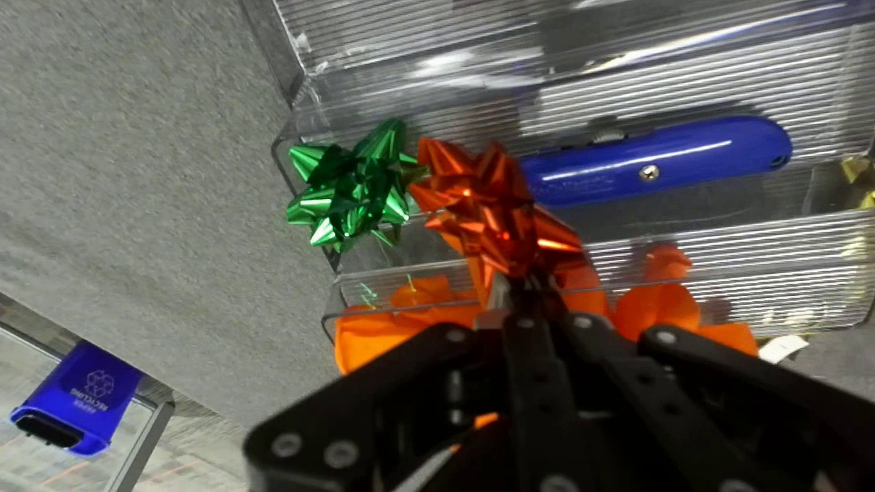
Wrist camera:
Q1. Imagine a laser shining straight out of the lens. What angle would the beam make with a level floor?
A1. 48 degrees.

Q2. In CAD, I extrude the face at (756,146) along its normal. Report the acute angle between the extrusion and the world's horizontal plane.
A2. 70 degrees.

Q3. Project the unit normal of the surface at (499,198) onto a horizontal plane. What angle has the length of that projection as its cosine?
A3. 32 degrees.

